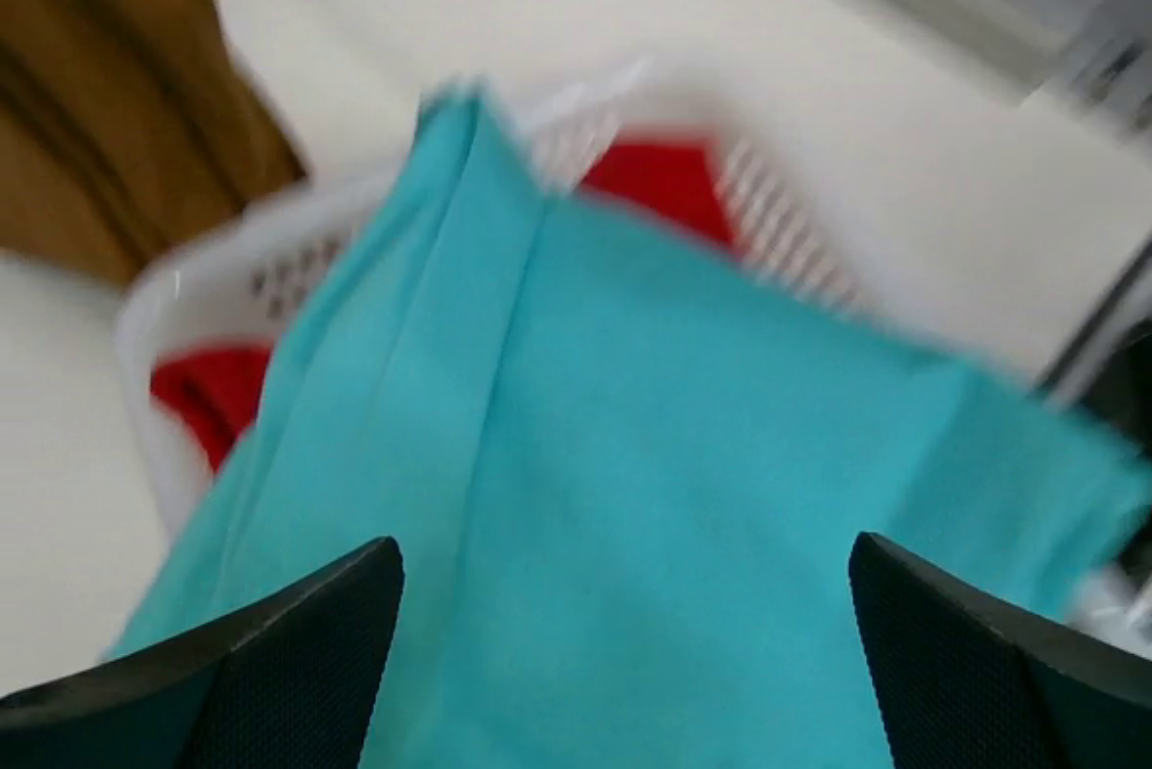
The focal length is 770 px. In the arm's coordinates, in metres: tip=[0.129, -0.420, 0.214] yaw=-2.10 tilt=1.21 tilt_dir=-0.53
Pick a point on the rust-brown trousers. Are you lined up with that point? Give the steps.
Rust-brown trousers: pixel (137, 139)
Where the gripper would land if it went straight down: (626, 622)
Error right in the image ~ -0.167 m
Error up in the image ~ 0.156 m
Image right, in the arm's axes = (cos(yaw), sin(yaw)) = (cos(-2.10), sin(-2.10)) = (-0.505, -0.863)
Image up, in the arm's axes = (-sin(yaw), cos(yaw)) = (0.863, -0.505)
Move = error right * image right + error up * image up = -0.167 * (-0.505, -0.863) + 0.156 * (0.863, -0.505) = (0.219, 0.065) m
Target = tip + move = (0.129, -0.420) + (0.219, 0.065) = (0.348, -0.355) m
Distance to move = sqrt(0.219**2 + 0.065**2) = 0.228 m
Lined up (within 0.02 m)? 0.228 >= 0.02, so no
